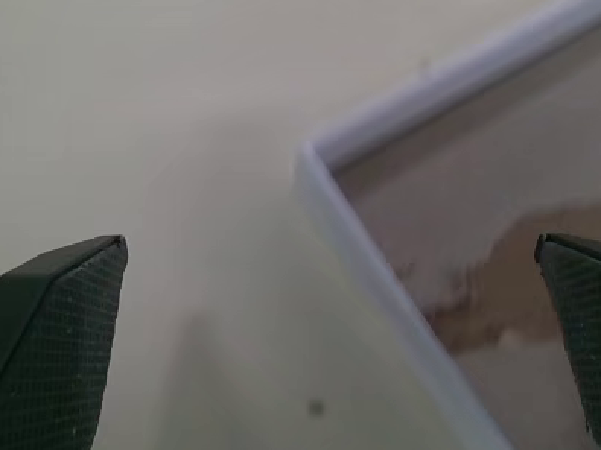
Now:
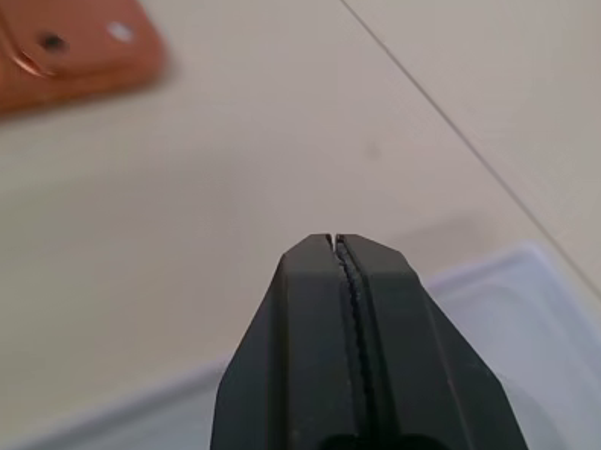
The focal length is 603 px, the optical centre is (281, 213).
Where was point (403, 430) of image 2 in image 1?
on the gripper
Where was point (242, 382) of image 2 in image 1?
on the gripper
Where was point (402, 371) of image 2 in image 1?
on the gripper
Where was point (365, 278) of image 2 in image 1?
on the gripper
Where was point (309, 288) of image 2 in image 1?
on the gripper
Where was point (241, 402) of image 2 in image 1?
on the gripper
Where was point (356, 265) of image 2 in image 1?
on the gripper
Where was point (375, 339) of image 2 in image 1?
on the gripper
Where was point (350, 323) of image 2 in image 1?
on the gripper
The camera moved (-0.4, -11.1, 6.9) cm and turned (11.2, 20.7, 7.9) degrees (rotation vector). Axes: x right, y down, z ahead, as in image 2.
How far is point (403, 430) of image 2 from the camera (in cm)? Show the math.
Same point in image 1: it moves with the camera, so can't triangulate
Depth ≈ 5.8 cm
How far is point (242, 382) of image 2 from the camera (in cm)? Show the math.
Same point in image 1: it moves with the camera, so can't triangulate
Depth ≈ 6.6 cm
